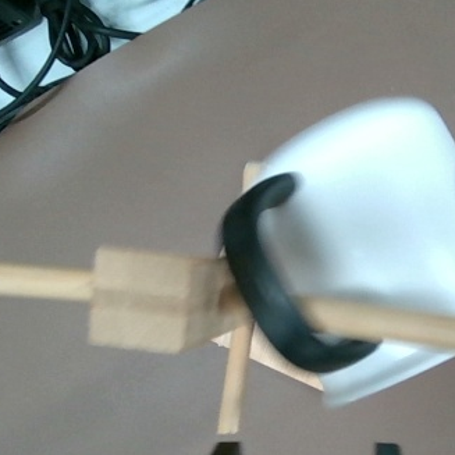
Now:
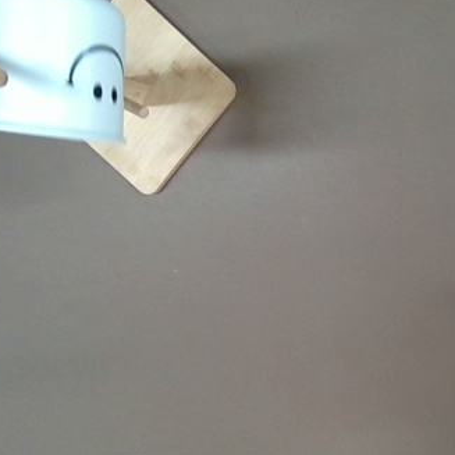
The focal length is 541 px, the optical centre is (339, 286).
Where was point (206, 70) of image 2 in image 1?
hidden
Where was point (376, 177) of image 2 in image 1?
out of view
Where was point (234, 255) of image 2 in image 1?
out of view
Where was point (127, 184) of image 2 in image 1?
[318, 394]
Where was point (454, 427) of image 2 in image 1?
out of view
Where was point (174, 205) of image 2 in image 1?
[386, 400]
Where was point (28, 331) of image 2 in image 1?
out of view
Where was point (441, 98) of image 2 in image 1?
out of view
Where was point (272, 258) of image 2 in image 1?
out of view
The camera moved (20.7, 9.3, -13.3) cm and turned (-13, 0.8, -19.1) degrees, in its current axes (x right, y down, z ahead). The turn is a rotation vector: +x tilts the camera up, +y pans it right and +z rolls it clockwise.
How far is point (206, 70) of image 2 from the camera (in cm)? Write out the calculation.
In image 1: hidden, so can't triangulate
Depth by eye ≈ 57.0 cm
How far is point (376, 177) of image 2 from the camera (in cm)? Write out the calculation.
In image 1: out of view, so can't triangulate
Depth by eye ≈ 58.5 cm
